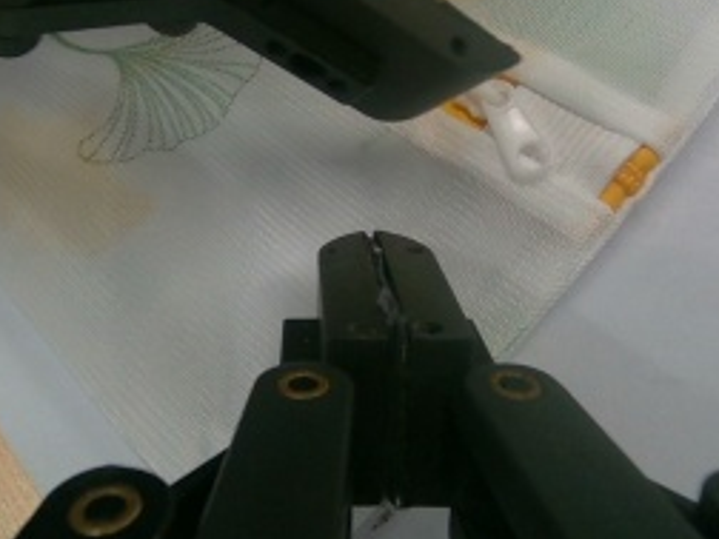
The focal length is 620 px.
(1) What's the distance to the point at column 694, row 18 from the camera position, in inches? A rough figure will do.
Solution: Around 5 inches
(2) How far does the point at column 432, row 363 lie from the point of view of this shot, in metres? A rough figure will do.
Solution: Around 0.07 metres
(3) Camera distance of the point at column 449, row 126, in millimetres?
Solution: Around 122 millimetres
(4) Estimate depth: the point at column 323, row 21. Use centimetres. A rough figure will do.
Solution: Around 10 centimetres
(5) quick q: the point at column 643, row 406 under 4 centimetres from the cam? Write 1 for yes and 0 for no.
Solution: 0
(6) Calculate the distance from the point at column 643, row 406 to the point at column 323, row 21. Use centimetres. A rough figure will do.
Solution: Around 8 centimetres
